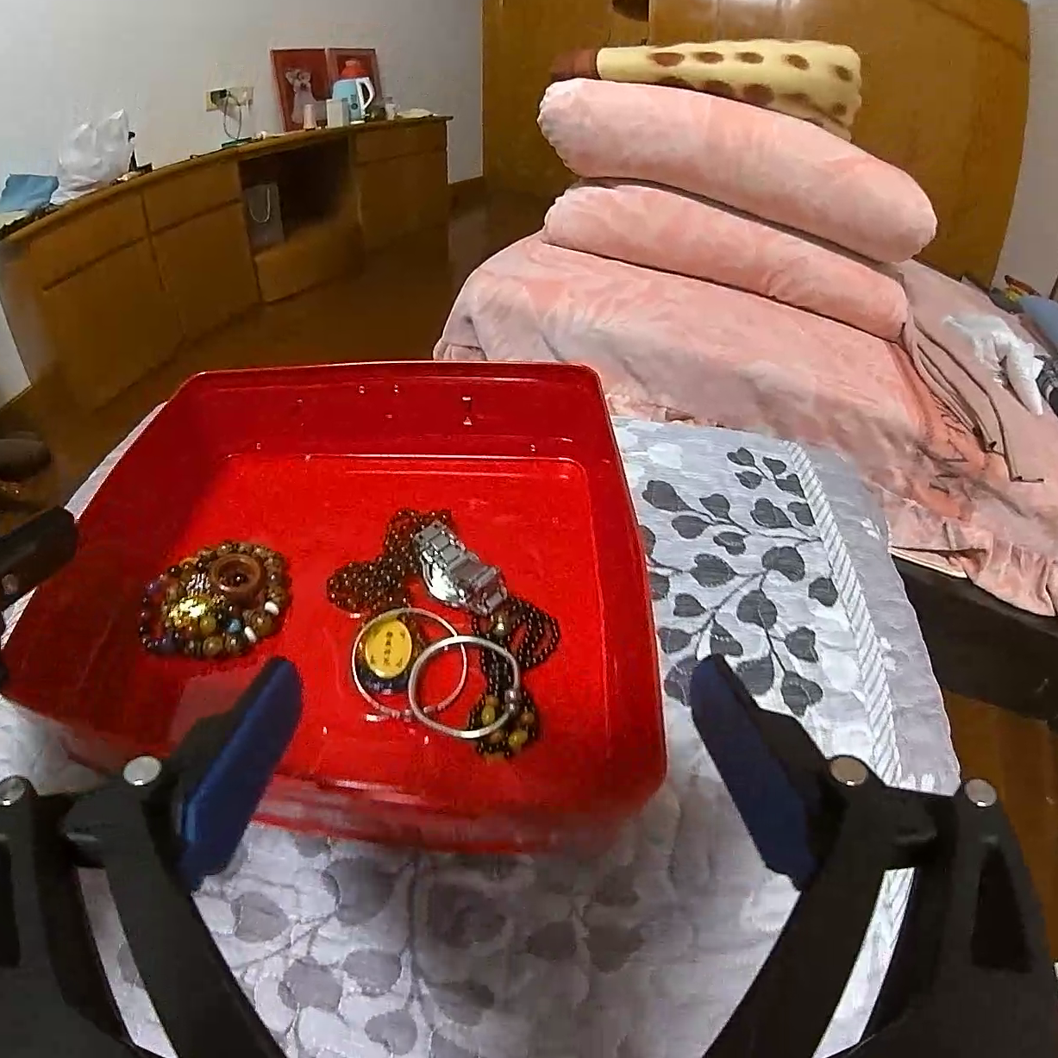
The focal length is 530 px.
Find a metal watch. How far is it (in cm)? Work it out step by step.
Pixel: (456, 566)
Opposite edges: (413, 540), (496, 608)
Size in pixels = sqrt((496 - 413)**2 + (608 - 540)**2) = 107 px
Real size ~ 5.0 cm
Depth = focal length * real size / size in pixels = 530 * 5.0 / 107 = 24.8 cm
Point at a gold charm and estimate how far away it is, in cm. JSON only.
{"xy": [219, 597], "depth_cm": 22.9}
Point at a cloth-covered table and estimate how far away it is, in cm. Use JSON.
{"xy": [754, 545], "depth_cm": 27.6}
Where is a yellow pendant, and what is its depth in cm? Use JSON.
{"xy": [389, 648], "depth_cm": 22.3}
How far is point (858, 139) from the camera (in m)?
1.794
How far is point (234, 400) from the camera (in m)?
0.298
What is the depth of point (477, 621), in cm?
23.7
